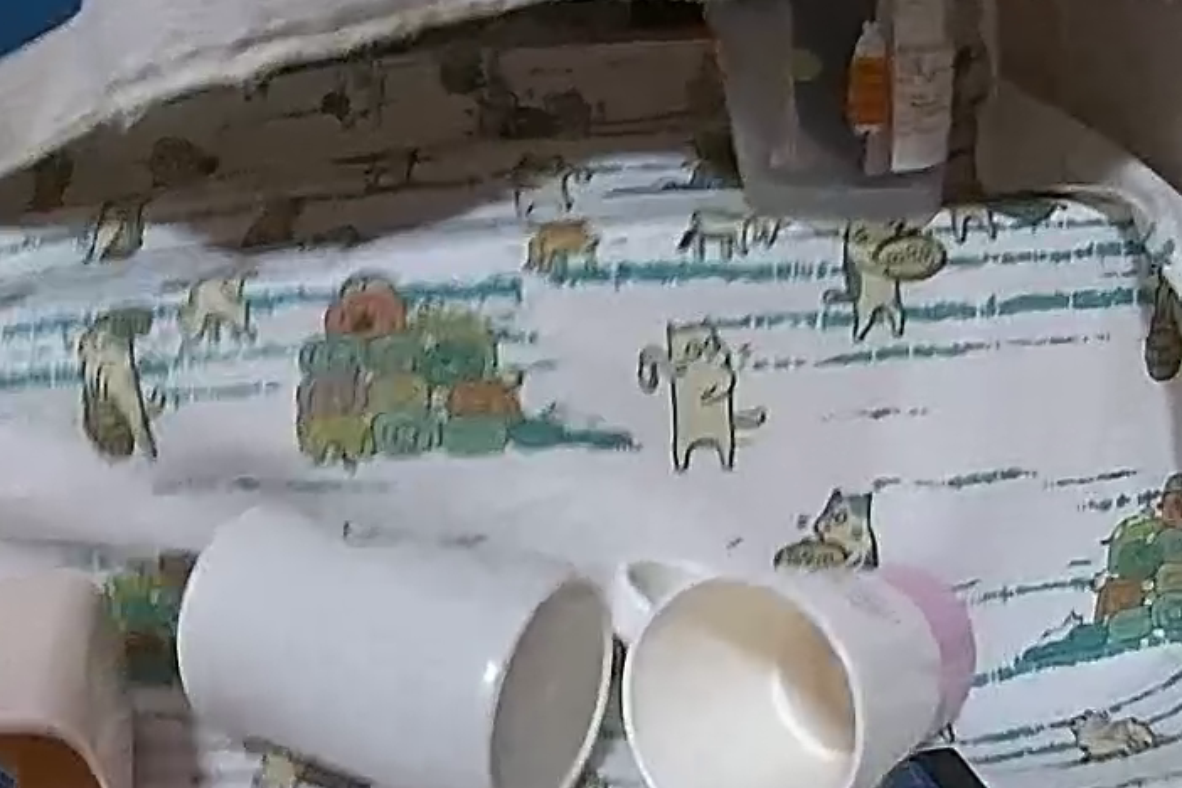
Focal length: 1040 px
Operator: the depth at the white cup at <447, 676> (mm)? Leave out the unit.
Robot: 263
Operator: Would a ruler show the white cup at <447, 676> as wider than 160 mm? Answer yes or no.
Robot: No
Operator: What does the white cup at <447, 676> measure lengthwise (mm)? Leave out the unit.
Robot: 131
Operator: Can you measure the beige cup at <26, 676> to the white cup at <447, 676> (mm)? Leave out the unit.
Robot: 122
